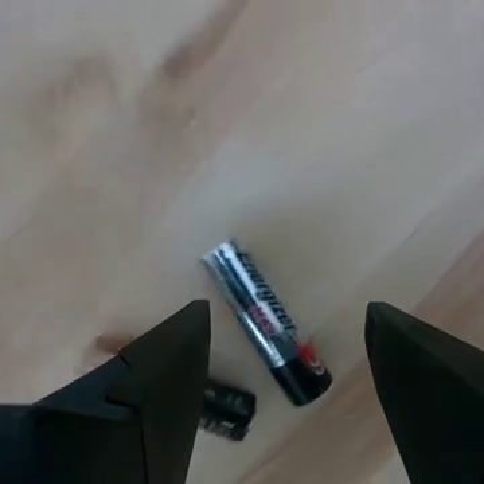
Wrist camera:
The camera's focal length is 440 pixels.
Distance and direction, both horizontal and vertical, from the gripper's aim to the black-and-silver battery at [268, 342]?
Translate 6 millimetres left and 10 millimetres down.
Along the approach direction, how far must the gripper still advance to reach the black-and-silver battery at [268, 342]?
Roughly 7 millimetres ahead of the tips.
